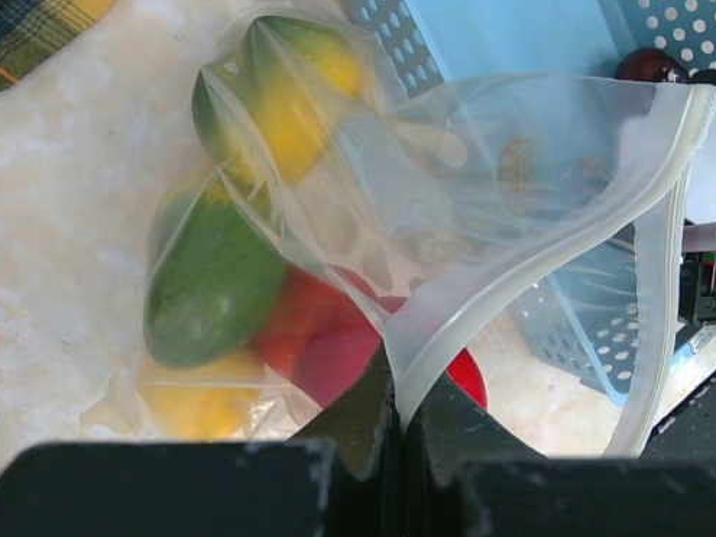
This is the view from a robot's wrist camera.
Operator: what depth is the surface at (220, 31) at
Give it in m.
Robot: Depth: 0.319 meters.
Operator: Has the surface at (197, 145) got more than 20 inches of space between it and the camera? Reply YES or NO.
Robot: NO
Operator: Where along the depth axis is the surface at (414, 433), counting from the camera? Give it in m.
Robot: That's 0.088 meters.
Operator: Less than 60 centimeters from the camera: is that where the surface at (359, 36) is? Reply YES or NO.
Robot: YES
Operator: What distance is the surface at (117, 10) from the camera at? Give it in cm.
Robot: The surface at (117, 10) sits about 30.4 centimeters away.
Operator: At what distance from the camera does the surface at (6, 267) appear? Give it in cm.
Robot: I'd estimate 29.5 centimeters.
